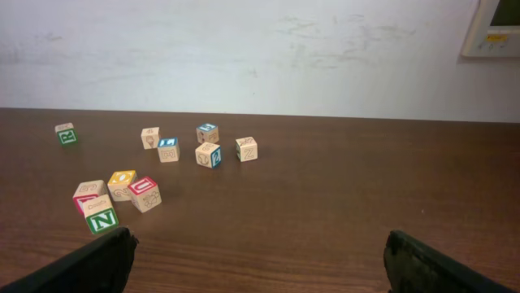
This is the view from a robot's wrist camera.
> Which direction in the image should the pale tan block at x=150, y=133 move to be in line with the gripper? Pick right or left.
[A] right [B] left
[A]
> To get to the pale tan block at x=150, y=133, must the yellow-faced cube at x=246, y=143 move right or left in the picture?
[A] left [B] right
[A]
